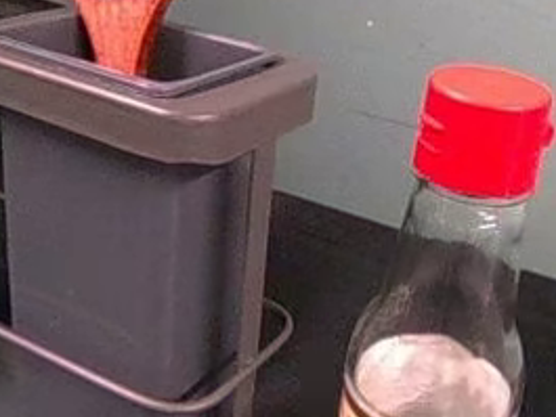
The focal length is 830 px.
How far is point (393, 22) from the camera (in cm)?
78.0
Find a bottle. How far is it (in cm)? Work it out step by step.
Pixel: (433, 384)
Endpoints: (354, 333), (522, 358)
Span in the image = sqrt((522 - 354)^2 + (358 - 333)^2) = 170 px
Physical span: about 4.3 cm
Depth = focal length * physical span / span in the image = 830 * 4.3 / 170 = 21.0 cm
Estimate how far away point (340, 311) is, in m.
0.413
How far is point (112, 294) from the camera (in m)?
0.221
